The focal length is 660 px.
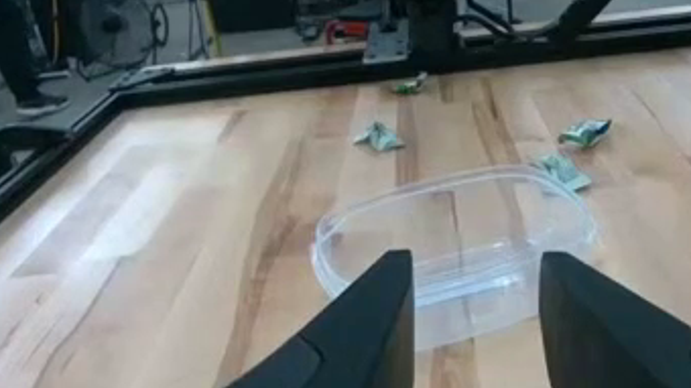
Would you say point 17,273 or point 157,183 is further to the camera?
point 157,183

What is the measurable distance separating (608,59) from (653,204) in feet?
0.983

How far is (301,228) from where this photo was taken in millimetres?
465

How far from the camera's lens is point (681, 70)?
61.3 cm

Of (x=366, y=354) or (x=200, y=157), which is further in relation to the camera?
(x=200, y=157)

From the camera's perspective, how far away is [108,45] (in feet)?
11.042

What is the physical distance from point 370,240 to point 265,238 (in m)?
0.076

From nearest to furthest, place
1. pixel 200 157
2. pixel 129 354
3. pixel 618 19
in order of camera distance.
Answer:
pixel 129 354
pixel 200 157
pixel 618 19

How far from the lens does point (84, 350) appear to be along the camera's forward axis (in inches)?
15.21

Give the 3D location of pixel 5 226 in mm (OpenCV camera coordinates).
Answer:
(-260, 24, 537)

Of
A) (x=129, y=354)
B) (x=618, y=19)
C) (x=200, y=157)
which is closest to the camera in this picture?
(x=129, y=354)

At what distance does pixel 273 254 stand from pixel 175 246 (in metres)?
0.074

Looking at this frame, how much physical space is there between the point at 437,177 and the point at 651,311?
40.9 cm

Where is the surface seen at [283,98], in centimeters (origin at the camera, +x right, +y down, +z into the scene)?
(-6.4, -10.2, 70.5)

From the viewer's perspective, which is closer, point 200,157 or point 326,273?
point 326,273

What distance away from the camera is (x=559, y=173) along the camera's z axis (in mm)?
472

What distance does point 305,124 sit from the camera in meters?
0.628

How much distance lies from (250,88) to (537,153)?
34.4cm

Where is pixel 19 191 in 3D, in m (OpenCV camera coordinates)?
(-0.270, -0.003, 0.581)

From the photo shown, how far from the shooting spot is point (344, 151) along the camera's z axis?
564 millimetres

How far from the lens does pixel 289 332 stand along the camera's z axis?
1.218 ft

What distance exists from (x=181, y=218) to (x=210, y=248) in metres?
0.058

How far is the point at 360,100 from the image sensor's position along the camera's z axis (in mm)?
667
